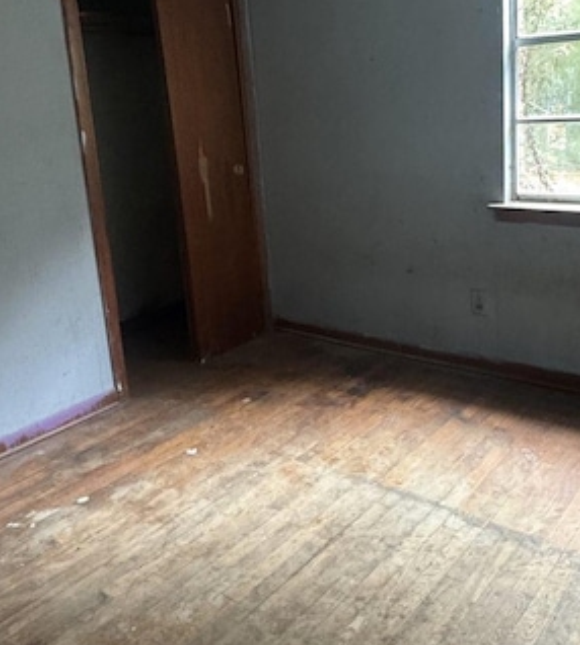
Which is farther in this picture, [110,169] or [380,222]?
[110,169]

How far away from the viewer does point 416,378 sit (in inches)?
148

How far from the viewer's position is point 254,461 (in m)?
3.03

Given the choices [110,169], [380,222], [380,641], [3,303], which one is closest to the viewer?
[380,641]

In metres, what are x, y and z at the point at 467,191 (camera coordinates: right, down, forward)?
(0.84, -0.61, 3.57)

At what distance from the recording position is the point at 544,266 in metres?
3.40

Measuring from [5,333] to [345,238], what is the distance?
1807 millimetres

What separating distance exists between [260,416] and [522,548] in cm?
148

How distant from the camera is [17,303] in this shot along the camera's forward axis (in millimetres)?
3314

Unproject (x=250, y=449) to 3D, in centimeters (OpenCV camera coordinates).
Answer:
(-16, 53, 314)

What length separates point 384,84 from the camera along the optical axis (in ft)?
12.3

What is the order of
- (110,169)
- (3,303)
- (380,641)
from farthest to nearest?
1. (110,169)
2. (3,303)
3. (380,641)

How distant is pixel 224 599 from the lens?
2.18 m

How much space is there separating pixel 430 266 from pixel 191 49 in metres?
1.65

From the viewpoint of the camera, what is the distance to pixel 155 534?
256 centimetres

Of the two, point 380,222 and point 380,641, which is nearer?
point 380,641

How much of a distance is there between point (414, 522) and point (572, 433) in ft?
3.08

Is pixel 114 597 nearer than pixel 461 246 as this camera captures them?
Yes

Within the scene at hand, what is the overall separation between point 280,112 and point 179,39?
0.65 m

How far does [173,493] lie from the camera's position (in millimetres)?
2830

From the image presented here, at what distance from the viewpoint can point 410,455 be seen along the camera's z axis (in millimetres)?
2962

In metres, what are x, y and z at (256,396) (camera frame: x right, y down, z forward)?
(-0.16, 0.37, 3.70)

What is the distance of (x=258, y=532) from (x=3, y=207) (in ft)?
5.69
